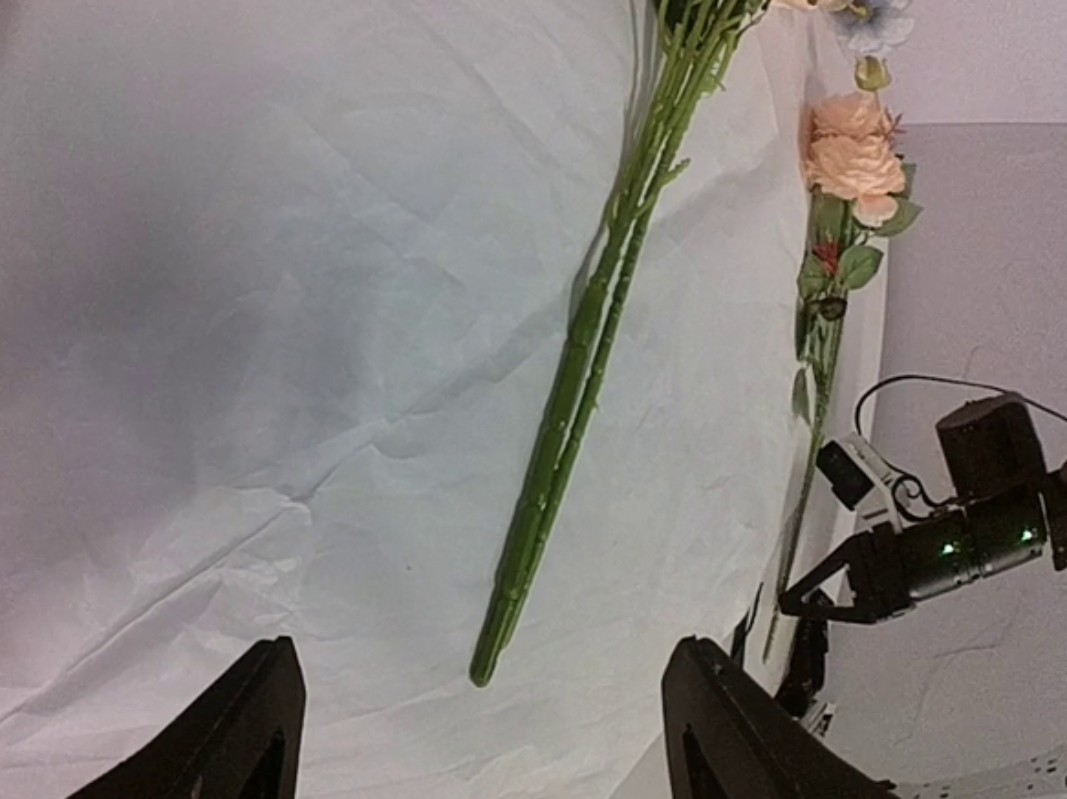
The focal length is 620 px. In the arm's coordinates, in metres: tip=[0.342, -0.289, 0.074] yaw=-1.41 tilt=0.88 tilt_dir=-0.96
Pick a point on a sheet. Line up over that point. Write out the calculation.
Sheet: pixel (269, 183)
Where the gripper would land: (283, 549)
Gap right in the image ~ 0.000 m
Gap up in the image ~ 0.086 m
Image right, in the arm's axes = (cos(yaw), sin(yaw)) = (cos(-1.41), sin(-1.41)) = (0.160, -0.987)
Image up, in the arm's axes = (-sin(yaw), cos(yaw)) = (0.987, 0.160)
Move = gap right * image right + gap up * image up = 0.000 * (0.160, -0.987) + 0.086 * (0.987, 0.160) = (0.085, 0.014) m
Target = tip + move = (0.342, -0.289) + (0.085, 0.014) = (0.427, -0.275) m
Length of the move = sqrt(0.085**2 + 0.014**2) = 0.086 m
Lined up to begin with (within 0.02 m)? 0.086 >= 0.02, so no
